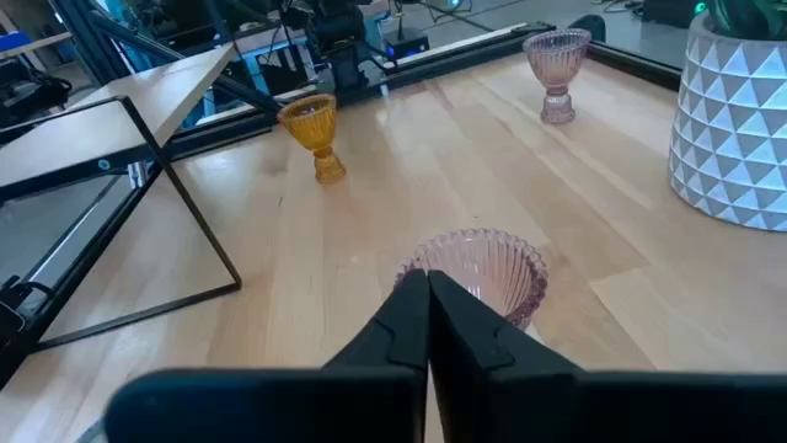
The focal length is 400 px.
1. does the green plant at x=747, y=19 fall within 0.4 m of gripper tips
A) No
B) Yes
B)
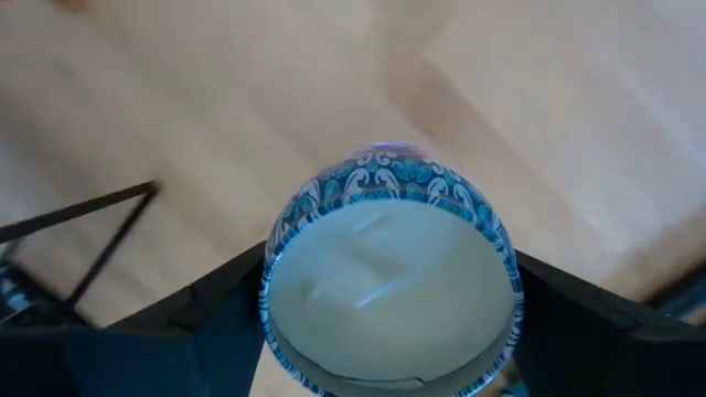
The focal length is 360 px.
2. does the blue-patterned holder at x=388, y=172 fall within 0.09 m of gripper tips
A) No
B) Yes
B)
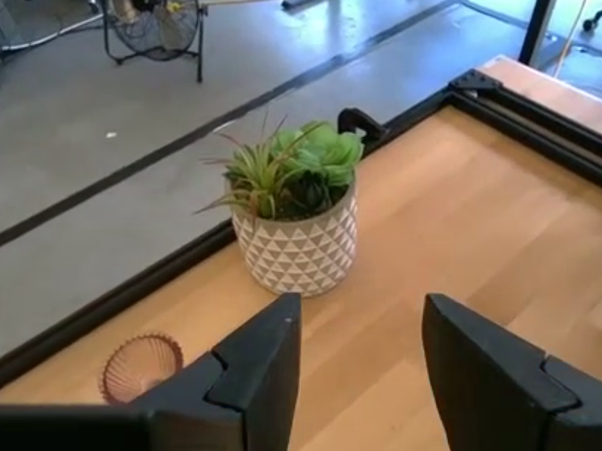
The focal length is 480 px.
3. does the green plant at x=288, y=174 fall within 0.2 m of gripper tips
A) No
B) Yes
A)
